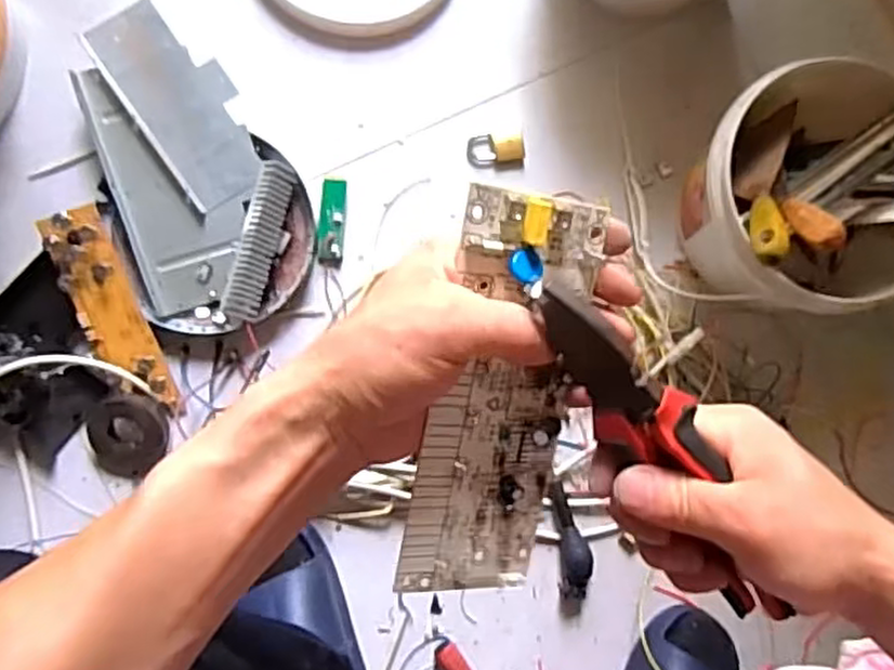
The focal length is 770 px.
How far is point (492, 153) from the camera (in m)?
0.81
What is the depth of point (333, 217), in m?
0.78
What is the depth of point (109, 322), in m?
0.71
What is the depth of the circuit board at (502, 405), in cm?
35.0
